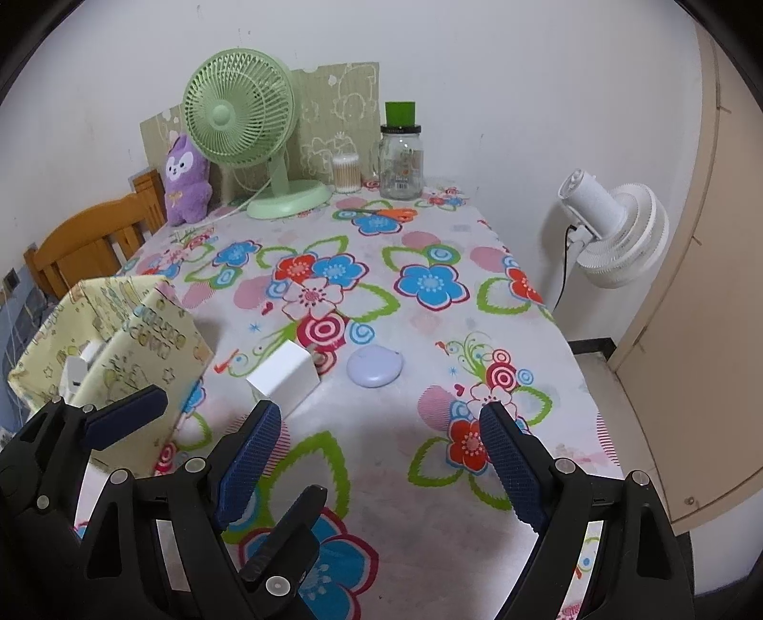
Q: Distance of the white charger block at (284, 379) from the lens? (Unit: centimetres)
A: 19.1 cm
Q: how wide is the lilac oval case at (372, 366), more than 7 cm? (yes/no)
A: no
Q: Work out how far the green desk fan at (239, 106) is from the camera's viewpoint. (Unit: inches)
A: 11.8 in
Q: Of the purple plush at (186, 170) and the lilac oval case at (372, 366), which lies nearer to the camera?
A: the lilac oval case
